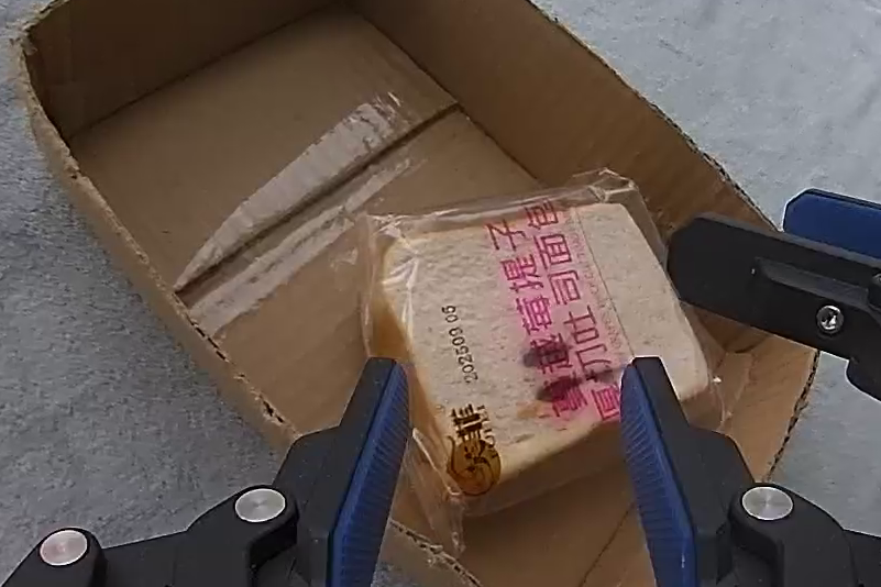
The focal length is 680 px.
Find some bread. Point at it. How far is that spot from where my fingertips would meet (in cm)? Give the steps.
Where the fingertips would meet: pixel (517, 378), depth ≈ 13.1 cm
Bread: pixel (516, 317), depth ≈ 19.9 cm
Ahead = object depth - fingertip depth = 19.9 - 13.1 = 6.8 cm
Right of the fingertips ≈ 0.0 cm
Down from the fingertips ≈ -0.1 cm
Distance = √(ahead² + right² + down²) = √(6.8² + 0.0² + (-0.1)²) = 6.8 cm
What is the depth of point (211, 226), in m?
0.222
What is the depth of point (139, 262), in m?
0.148
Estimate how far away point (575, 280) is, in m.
0.217
